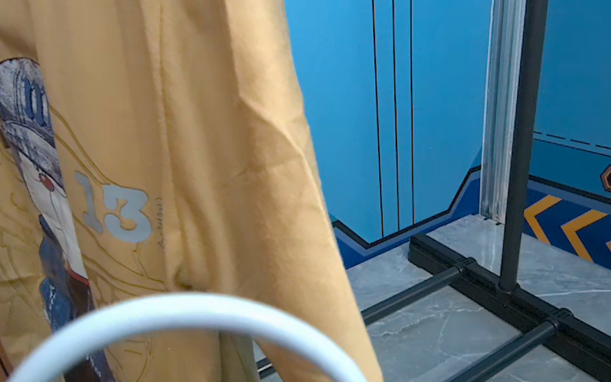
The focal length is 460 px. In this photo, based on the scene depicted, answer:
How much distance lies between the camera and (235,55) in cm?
12.3

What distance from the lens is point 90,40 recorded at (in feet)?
0.683

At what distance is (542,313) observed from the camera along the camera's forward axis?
539 mm

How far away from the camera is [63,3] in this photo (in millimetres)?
208

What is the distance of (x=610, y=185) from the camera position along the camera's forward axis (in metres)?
0.709

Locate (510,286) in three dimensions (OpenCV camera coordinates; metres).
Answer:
(0.276, 0.120, 0.585)

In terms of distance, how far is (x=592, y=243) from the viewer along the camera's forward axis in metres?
0.758

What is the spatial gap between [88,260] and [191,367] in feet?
0.265

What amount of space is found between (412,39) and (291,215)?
66.7 centimetres

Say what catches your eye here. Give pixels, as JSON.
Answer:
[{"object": "white hanger hook", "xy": [200, 313]}]

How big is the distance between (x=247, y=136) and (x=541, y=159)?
0.818m

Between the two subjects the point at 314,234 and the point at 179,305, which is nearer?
the point at 179,305

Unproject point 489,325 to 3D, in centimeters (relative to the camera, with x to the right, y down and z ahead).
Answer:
(24.8, 17.0, 58.4)

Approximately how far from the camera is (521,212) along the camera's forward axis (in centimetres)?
55.2

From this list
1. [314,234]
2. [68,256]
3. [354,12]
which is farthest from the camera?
[354,12]

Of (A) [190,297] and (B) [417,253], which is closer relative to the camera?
(A) [190,297]

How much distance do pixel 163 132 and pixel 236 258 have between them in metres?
0.050

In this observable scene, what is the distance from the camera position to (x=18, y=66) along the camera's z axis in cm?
31.7
